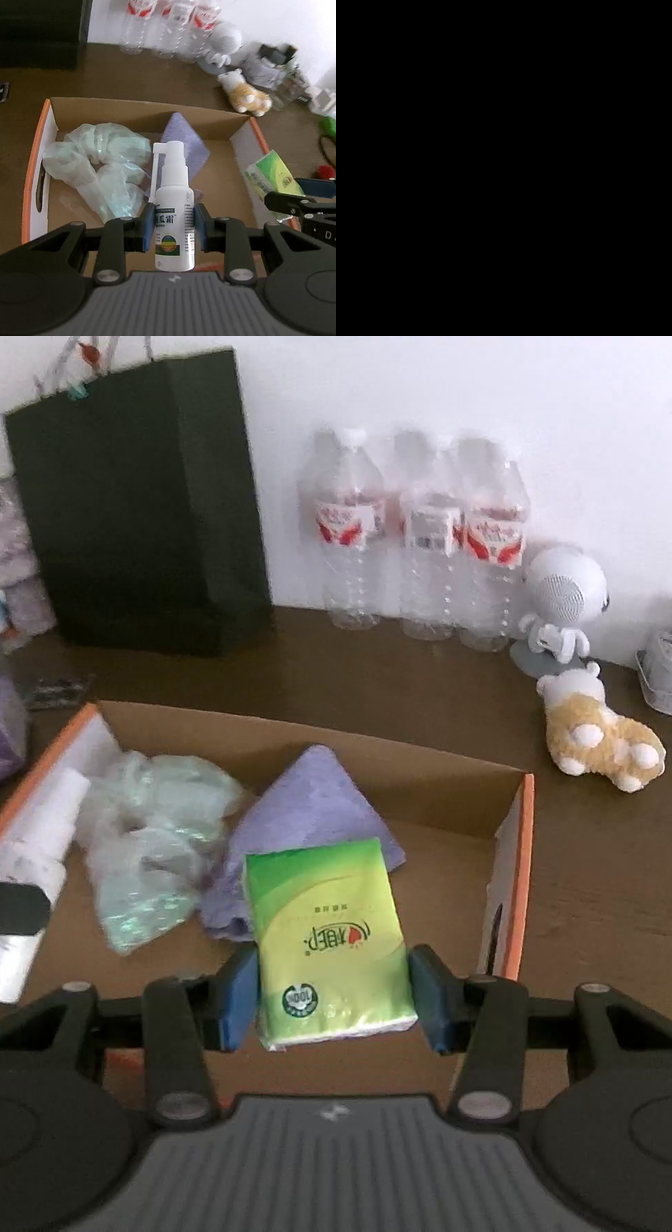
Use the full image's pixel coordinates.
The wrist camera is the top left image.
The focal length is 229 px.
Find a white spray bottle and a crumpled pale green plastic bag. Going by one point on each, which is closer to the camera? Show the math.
White spray bottle: pixel (174, 216), depth ≈ 14.1 cm
Crumpled pale green plastic bag: pixel (101, 168), depth ≈ 28.1 cm
Comparison: 14.1 < 28.1
Closer to the camera: white spray bottle
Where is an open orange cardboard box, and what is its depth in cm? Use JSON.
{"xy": [35, 161], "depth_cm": 22.5}
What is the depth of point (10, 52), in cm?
34.5
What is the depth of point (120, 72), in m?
0.462
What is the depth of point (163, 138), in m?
0.326
